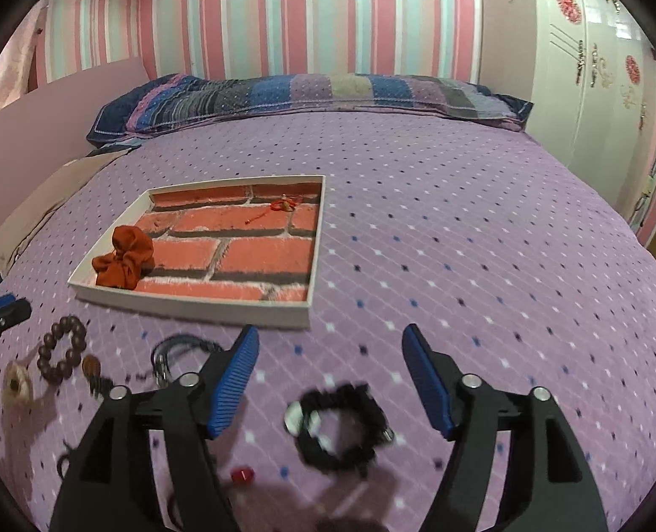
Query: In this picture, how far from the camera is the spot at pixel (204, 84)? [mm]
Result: I'd estimate 1108 mm.
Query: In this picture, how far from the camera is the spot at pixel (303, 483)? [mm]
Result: I'd estimate 129 mm.
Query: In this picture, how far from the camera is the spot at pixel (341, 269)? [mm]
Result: I'd estimate 279 mm.
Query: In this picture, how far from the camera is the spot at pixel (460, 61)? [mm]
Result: I'd estimate 1126 mm.
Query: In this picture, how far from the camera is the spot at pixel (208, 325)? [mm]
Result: I'd estimate 223 mm.
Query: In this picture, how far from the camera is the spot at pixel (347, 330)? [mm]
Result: I'd estimate 223 mm.
